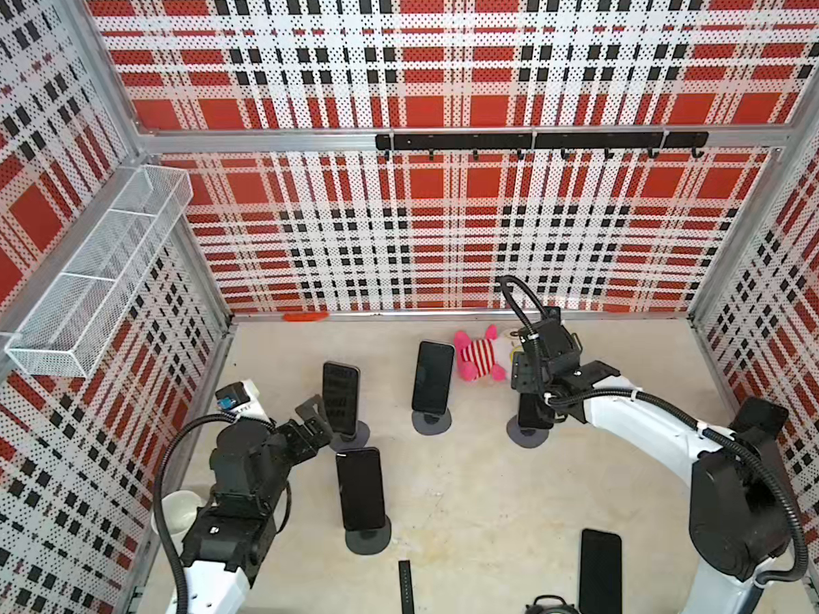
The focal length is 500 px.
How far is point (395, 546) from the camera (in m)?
0.877
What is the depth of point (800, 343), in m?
0.929
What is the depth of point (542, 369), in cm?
72.1
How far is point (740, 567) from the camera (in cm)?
48.9
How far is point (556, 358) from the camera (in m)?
0.720
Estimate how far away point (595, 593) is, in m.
0.816
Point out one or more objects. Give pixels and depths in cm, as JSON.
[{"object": "black phone", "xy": [600, 596], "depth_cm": 81.4}, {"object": "grey phone stand", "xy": [425, 423], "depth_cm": 103.8}, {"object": "black phone", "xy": [341, 382], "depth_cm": 92.4}, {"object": "black phone", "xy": [434, 365], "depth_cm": 94.6}, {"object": "grey phone stand", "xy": [360, 440], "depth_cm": 101.3}, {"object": "grey phone stand", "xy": [359, 540], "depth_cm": 88.3}]
